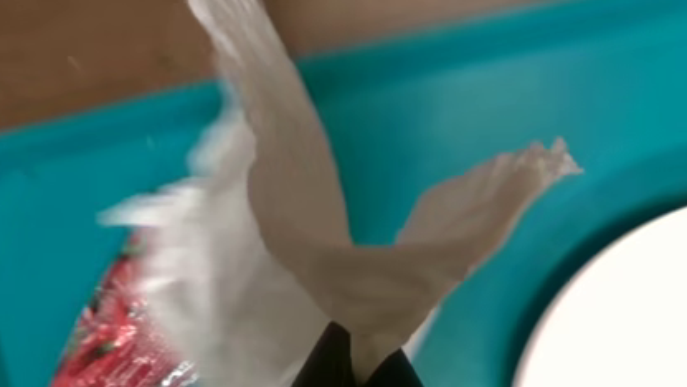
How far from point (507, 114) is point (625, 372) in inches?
4.60

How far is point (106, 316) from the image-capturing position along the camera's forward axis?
0.242m

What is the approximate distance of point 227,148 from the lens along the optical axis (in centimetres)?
22.6

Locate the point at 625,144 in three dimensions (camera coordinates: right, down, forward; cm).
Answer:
(11.4, -2.0, 21.1)

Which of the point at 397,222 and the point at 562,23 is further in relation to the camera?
the point at 397,222

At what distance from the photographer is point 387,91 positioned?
8.60 inches

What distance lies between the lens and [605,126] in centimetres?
21.1

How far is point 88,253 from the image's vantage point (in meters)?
0.243

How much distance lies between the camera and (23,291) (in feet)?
0.818

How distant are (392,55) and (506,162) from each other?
6.3cm

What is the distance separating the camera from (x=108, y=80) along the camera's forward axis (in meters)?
0.232

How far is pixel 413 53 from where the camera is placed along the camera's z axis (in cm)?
21.1

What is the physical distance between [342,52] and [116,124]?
0.324ft

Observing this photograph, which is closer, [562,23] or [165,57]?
[562,23]

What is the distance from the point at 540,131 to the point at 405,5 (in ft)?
0.247

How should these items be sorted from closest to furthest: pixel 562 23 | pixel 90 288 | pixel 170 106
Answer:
pixel 562 23
pixel 170 106
pixel 90 288

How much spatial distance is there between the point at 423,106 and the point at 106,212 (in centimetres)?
14.5

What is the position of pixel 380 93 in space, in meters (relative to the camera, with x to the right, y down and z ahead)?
(0.015, -0.041, 0.219)

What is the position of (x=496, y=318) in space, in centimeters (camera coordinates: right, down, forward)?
(6.5, 5.2, 22.8)

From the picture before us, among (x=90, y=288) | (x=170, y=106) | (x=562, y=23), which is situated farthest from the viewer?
(x=90, y=288)

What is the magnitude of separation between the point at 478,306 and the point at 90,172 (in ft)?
0.581

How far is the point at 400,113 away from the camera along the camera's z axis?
219mm
